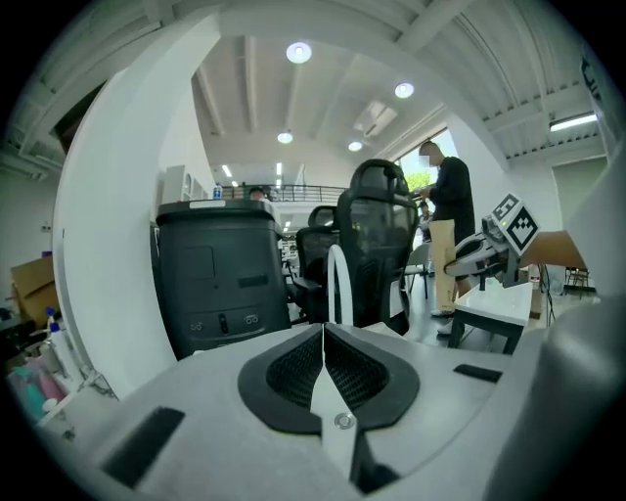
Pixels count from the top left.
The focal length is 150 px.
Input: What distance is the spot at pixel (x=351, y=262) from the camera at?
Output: 54 centimeters
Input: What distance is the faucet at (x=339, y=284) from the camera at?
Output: 21 centimeters
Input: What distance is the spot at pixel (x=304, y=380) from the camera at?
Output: 8 centimeters
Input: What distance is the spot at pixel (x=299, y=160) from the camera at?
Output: 558 centimeters
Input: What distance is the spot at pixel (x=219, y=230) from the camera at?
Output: 51 centimeters
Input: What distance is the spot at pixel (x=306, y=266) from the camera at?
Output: 106 centimeters
